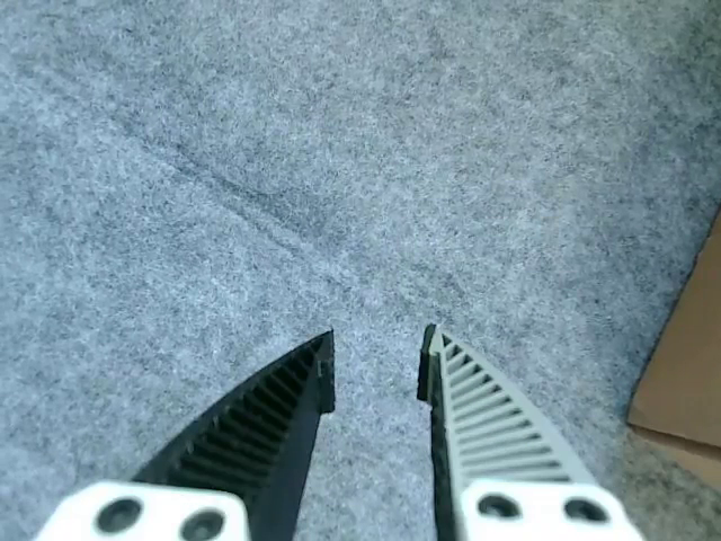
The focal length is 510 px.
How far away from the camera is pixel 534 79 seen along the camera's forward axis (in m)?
0.178

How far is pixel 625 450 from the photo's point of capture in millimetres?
165

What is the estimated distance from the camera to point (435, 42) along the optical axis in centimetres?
17.5

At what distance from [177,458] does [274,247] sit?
0.084 m

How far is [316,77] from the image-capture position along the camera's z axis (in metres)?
0.168

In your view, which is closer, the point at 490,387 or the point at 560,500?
the point at 560,500

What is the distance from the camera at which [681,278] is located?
6.91 inches

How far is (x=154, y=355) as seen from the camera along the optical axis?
0.150 meters

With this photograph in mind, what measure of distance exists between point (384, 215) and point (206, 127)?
2.48 inches

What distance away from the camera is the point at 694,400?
141 mm

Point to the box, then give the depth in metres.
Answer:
(687,373), 0.149 metres

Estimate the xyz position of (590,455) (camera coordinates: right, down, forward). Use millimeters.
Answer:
(74, 59, 163)

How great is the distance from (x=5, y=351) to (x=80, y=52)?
0.307 ft

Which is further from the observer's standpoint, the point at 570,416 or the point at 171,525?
the point at 570,416

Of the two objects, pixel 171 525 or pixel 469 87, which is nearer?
pixel 171 525

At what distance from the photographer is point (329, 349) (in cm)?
12.1

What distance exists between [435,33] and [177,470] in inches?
6.19

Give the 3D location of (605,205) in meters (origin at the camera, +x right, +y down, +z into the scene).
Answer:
(0.084, -0.022, 0.175)
